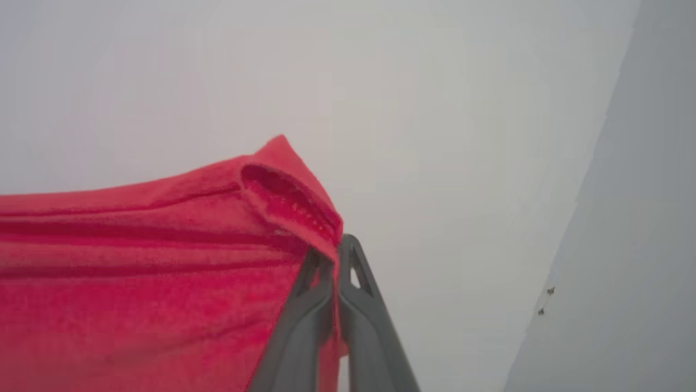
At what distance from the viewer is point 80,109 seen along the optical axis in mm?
264

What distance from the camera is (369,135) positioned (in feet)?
0.98

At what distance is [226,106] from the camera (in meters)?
0.28

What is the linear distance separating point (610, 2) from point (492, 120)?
186 mm

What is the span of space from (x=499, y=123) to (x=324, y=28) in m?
0.18

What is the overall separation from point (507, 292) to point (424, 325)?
0.359 feet

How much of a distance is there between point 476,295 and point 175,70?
0.38m

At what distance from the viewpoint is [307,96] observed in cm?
28.2

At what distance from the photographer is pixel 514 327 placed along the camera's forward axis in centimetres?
44.1

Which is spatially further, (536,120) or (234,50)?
(536,120)

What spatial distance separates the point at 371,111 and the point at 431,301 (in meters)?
0.22

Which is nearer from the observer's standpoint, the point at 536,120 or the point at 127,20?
the point at 127,20

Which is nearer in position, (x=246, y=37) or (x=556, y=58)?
(x=246, y=37)

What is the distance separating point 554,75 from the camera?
0.34m

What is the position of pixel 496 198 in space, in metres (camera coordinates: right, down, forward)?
(0.149, 0.002, 0.344)

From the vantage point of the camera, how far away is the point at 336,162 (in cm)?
30.5

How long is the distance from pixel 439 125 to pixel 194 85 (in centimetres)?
21.4

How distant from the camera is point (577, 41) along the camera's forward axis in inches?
13.53

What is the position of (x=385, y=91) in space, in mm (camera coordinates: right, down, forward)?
(33, -93, 297)

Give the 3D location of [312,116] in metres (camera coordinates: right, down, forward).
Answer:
(-0.031, -0.069, 0.289)

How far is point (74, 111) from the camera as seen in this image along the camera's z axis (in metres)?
0.26
